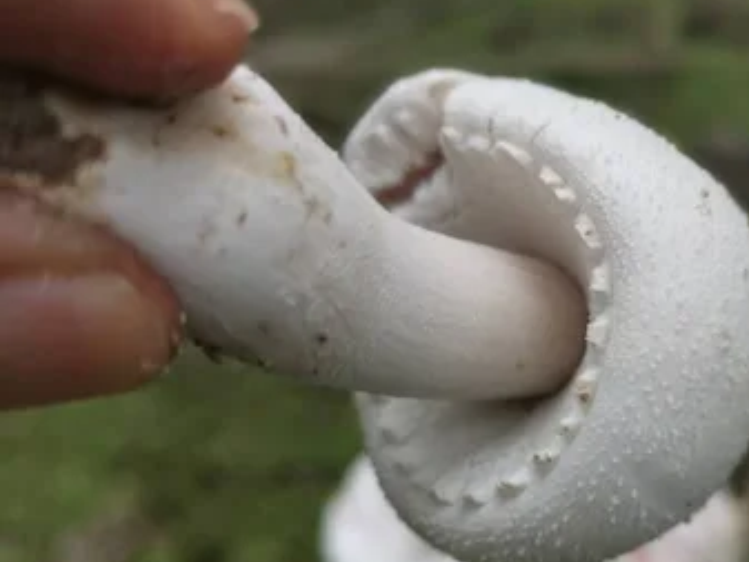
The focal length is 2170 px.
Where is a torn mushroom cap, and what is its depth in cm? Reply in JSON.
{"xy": [638, 325], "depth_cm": 18.8}
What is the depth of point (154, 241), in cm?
16.9
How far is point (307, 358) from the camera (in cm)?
18.2
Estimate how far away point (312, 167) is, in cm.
17.5
